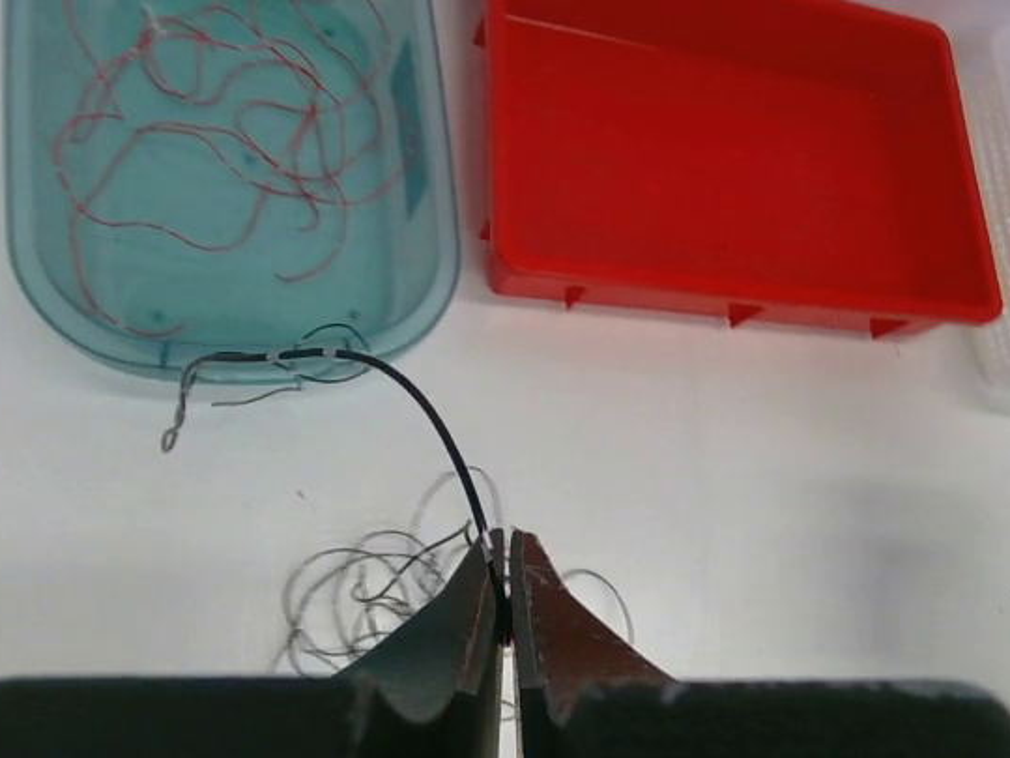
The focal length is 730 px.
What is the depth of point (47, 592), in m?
0.444
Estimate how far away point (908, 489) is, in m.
0.620
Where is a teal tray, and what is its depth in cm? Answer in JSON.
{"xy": [230, 169], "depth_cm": 52.4}
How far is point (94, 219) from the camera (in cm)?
48.1
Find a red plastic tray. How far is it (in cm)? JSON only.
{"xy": [745, 160], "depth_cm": 64.0}
